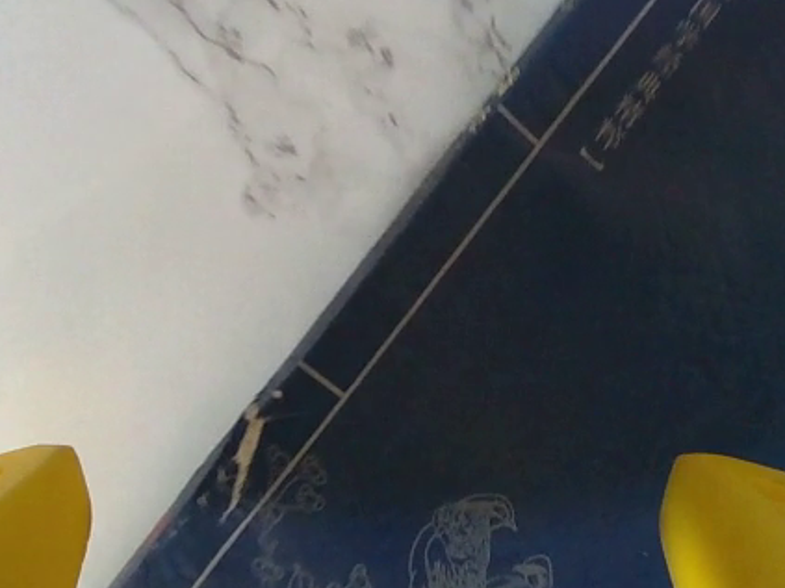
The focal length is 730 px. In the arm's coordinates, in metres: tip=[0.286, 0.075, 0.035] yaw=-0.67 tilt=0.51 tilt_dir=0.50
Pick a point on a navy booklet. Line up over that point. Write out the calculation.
Navy booklet: at (691, 243)
Spot straight below the gripper: (355, 455)
Error right in the picture ≈ 0.054 m
Error up in the picture ≈ 0.032 m
Picture right, in the arm's axes = (cos(yaw), sin(yaw)) = (cos(-0.67), sin(-0.67)) = (0.784, -0.621)
Picture up, in the arm's axes = (-sin(yaw), cos(yaw)) = (0.621, 0.784)
Move = error right × picture right + error up × picture up = 0.054 × (0.784, -0.621) + 0.032 × (0.621, 0.784) = (0.062, -0.008) m
Target = tip + move = (0.286, 0.075) + (0.062, -0.008) = (0.348, 0.067) m
Length of the move = √(0.062² + (-0.008)²) = 0.063 m
Lined up to begin with (within 0.02 m)? 0.063 ≥ 0.02, so no
